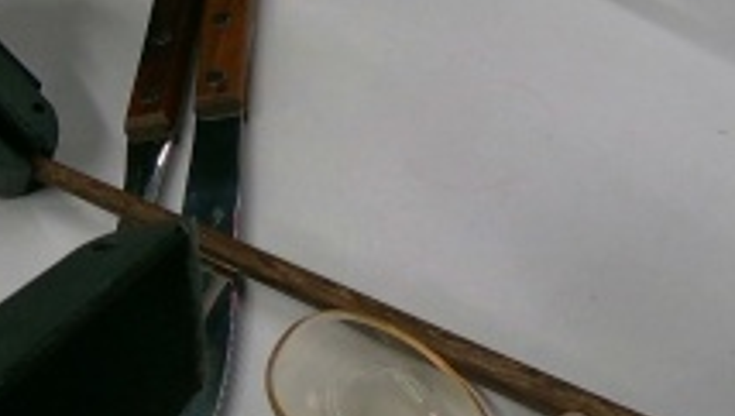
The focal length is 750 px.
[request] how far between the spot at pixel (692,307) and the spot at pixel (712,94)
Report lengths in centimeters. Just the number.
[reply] 6.3
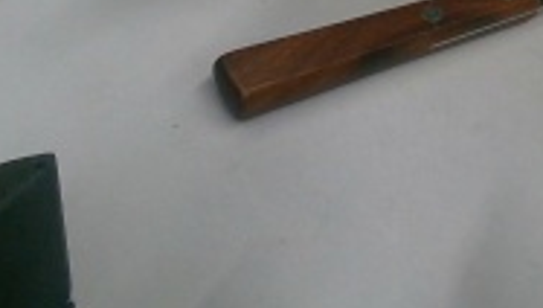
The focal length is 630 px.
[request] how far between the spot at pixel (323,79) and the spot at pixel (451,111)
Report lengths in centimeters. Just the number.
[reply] 3.5
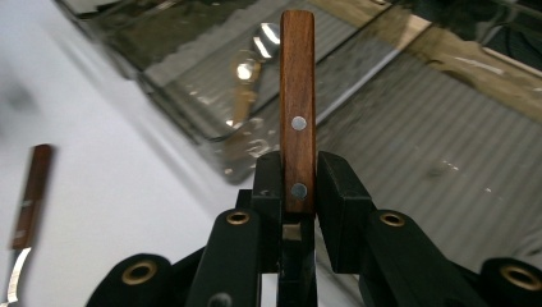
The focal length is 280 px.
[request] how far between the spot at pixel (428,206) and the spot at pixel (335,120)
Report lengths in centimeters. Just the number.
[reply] 10.8
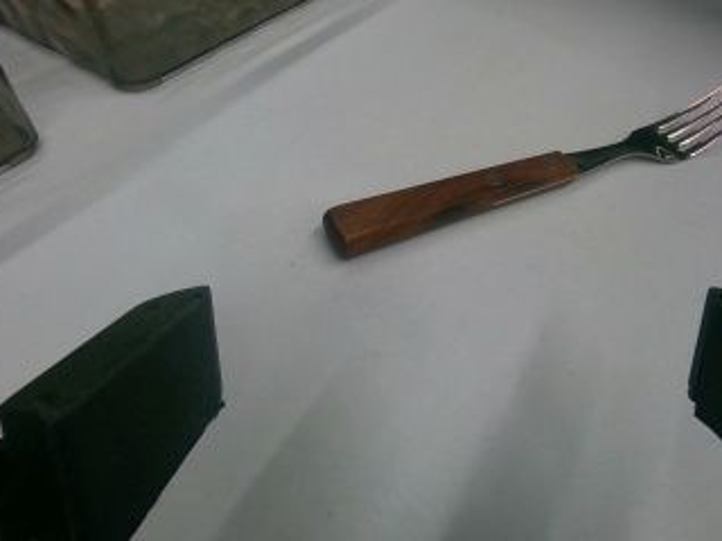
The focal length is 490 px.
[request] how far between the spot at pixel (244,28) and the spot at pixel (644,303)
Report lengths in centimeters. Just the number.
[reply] 20.2
